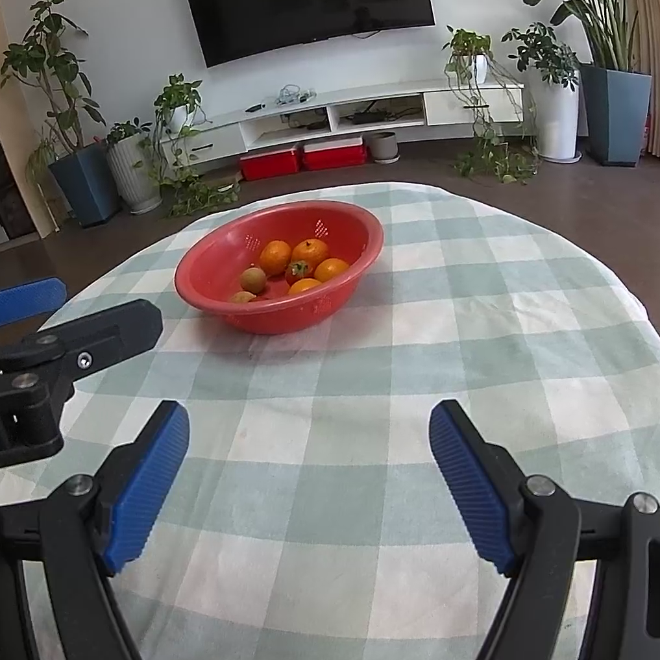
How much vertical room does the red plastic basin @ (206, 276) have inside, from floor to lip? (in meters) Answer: 0.055 m
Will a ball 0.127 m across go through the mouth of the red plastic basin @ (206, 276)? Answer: yes
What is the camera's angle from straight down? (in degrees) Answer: 51 deg
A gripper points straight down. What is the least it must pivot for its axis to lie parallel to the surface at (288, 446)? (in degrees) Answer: 90 deg
